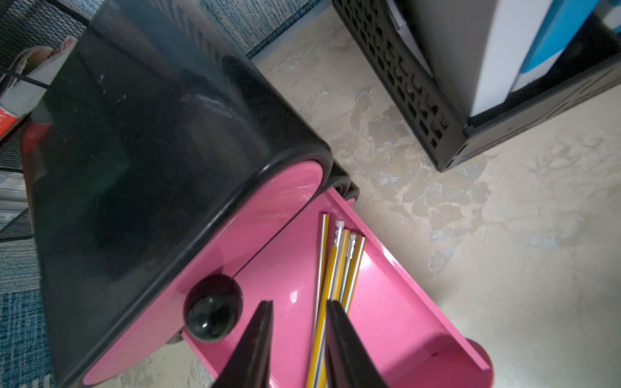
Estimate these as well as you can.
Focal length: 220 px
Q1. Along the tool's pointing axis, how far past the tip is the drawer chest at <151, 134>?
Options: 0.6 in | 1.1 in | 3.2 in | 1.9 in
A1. 1.9 in

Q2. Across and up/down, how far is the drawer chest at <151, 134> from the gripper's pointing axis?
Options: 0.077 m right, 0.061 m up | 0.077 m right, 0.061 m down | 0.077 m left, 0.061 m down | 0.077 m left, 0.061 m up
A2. 0.077 m left, 0.061 m up

